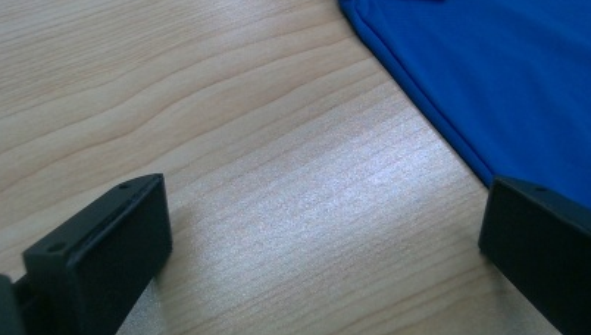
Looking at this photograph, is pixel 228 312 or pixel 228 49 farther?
pixel 228 49

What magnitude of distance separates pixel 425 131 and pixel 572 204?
5.3 centimetres

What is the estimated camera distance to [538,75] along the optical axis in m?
0.12

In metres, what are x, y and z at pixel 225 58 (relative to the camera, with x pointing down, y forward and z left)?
(-0.045, 0.131, 0.029)

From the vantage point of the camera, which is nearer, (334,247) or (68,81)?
(334,247)

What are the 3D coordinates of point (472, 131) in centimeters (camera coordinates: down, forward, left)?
(-1.3, 11.2, -6.3)

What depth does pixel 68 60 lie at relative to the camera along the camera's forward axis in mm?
131

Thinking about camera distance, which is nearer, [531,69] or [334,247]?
[334,247]

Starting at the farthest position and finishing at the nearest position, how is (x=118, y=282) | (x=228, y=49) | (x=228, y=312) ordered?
(x=228, y=49), (x=228, y=312), (x=118, y=282)

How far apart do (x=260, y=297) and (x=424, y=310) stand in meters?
0.05

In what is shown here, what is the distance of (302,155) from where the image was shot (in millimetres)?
110

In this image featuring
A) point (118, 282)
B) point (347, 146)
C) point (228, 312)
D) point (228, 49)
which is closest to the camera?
point (118, 282)

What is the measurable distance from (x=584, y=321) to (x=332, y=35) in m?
0.12

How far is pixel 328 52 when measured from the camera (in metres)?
0.13

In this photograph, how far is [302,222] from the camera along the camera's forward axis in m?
0.10

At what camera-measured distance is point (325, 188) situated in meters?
0.10

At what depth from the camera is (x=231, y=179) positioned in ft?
0.35

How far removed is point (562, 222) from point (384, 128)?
6.2 cm

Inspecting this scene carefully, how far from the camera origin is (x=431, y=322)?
87 millimetres

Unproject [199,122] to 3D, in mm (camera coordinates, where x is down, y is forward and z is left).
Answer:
(-16, 117, 35)

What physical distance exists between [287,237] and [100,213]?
51 mm

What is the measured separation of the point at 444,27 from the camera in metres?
0.14

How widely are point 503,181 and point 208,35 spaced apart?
0.401ft
